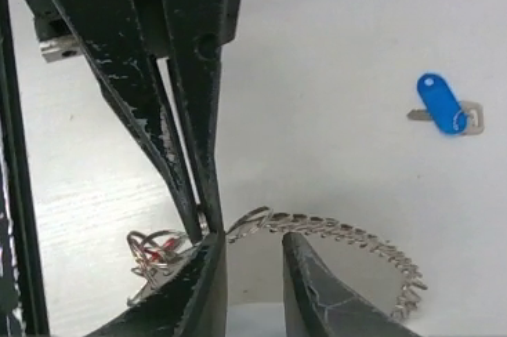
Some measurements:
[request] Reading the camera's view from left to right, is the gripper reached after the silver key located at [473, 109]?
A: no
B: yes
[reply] A
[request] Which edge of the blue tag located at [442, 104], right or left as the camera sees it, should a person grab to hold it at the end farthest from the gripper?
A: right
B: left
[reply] A
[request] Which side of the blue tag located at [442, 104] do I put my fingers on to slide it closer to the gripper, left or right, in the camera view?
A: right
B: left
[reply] A
